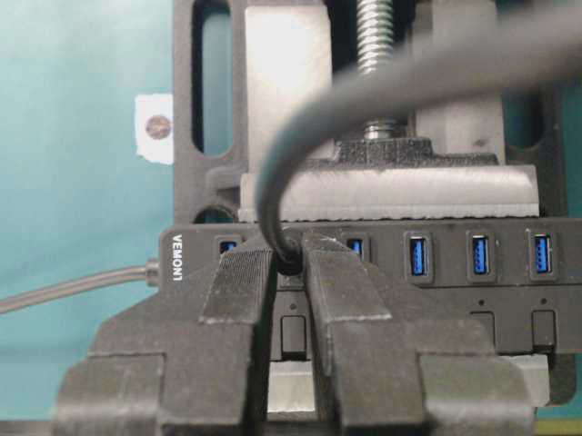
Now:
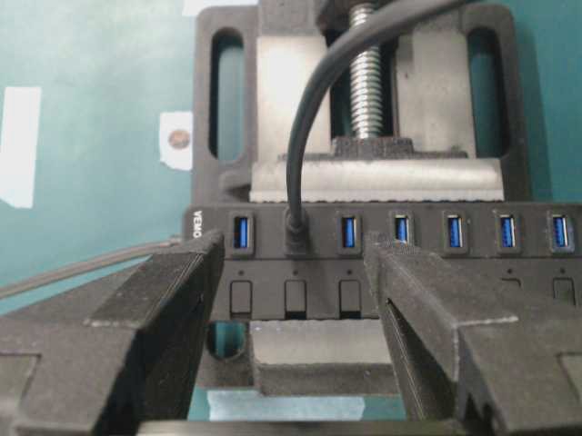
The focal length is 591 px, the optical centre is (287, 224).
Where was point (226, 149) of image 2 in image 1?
[213, 139]
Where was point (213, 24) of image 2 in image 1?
out of view
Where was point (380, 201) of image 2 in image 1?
[393, 218]
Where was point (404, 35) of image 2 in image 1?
[421, 3]
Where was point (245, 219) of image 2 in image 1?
[232, 243]
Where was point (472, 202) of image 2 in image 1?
[501, 218]
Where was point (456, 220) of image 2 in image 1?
[482, 241]
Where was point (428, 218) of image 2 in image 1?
[449, 239]
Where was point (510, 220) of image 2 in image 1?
[546, 240]
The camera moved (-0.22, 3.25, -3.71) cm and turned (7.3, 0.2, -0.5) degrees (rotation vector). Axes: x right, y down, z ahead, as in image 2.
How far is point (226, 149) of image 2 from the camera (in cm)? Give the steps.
Same point in image 1: (213, 139)
Lens distortion: small
With the camera's turn undone = (213, 139) rotated by (-7.3, -0.2, 0.5) degrees = (212, 214)
Parallax in y = 214 - 149 = 65 px
Pixels from centre = 214 - 224 = -10 px
Depth = (focal length × move down - pixels from centre × move ahead) / parallax = (591 × 3.25 - (-10) × (-3.71)) / 65 = (1920.75 - 37.1) / 65 = 1883.65 / 65 = 29.0 cm
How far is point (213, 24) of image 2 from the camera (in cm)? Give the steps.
Same point in image 1: out of view, so can't triangulate
Depth ≈ 29.4 cm
